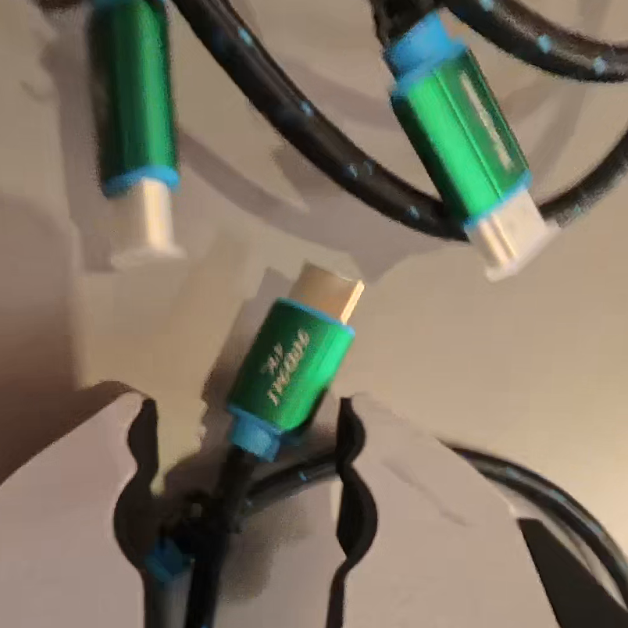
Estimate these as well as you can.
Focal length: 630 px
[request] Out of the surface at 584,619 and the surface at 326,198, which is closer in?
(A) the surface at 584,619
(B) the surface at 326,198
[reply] A
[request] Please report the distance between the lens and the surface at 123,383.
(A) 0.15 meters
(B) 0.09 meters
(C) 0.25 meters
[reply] A
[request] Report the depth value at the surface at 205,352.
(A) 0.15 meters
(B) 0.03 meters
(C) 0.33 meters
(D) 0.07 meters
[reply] A
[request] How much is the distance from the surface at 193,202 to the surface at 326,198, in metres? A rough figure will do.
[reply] 0.03 meters.
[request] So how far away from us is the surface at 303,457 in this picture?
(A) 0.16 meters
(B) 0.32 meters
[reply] A
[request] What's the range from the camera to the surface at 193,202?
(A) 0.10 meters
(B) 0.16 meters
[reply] B
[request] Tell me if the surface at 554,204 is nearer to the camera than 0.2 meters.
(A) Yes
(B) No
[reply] A
